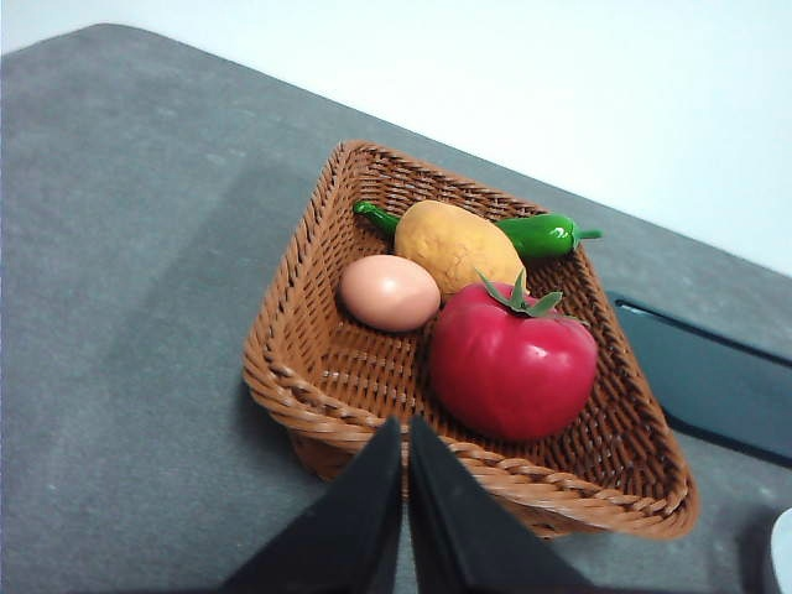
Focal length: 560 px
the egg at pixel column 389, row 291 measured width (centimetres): 5.8
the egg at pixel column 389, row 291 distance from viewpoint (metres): 0.307
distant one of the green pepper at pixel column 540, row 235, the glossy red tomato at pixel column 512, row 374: green pepper
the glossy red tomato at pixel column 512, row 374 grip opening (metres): 0.077
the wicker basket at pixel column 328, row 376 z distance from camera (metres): 0.285
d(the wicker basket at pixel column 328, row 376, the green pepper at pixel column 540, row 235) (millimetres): 195
